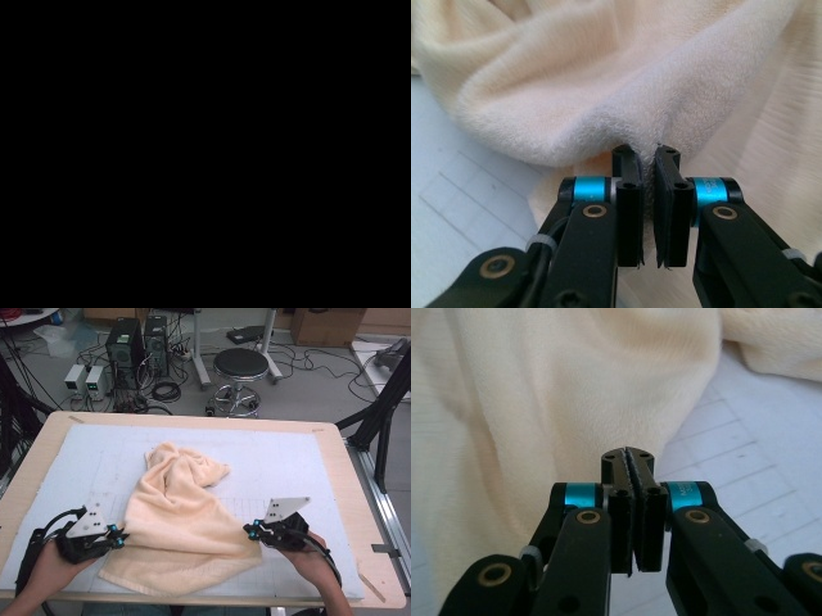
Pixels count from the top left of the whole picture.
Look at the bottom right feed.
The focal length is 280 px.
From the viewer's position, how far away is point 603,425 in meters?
0.181

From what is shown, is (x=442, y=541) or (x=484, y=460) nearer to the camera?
(x=442, y=541)

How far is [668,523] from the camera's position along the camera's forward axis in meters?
0.084

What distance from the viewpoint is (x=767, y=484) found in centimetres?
18.1

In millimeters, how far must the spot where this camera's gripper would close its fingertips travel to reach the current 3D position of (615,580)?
62

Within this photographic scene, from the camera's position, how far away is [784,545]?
0.535 ft

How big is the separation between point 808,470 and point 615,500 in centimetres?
16.6

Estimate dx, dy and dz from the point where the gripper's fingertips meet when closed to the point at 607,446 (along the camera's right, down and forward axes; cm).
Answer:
(-0.6, -1.7, 6.4)

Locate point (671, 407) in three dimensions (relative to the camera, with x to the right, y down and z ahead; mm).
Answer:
(36, -37, 191)

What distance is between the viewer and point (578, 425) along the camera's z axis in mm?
182

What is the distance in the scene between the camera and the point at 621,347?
8.50 inches

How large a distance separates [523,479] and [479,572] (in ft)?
0.351

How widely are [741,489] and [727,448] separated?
0.030 metres

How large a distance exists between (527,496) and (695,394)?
0.433ft

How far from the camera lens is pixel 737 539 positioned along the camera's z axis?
0.065 meters

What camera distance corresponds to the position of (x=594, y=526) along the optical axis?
6.8cm

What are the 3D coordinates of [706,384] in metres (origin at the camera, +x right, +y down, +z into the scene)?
(0.065, -0.056, 0.206)

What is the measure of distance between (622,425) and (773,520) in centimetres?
10.6

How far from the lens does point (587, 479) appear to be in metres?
0.169

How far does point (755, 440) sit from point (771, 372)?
69 millimetres

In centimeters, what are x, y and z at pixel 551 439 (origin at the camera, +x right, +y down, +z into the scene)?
(-4.2, -1.5, 17.9)

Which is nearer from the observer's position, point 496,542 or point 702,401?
point 496,542

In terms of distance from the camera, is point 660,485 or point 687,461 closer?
point 660,485

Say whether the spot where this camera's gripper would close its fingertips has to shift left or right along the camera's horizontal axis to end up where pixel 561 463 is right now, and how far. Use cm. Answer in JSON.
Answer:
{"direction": "left", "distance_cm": 3.5}

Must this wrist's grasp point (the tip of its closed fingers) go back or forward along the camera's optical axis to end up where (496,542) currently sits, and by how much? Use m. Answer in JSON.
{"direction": "forward", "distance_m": 0.032}

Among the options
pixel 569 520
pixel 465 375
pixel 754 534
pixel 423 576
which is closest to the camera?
pixel 569 520

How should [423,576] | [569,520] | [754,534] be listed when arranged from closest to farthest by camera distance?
[569,520]
[423,576]
[754,534]
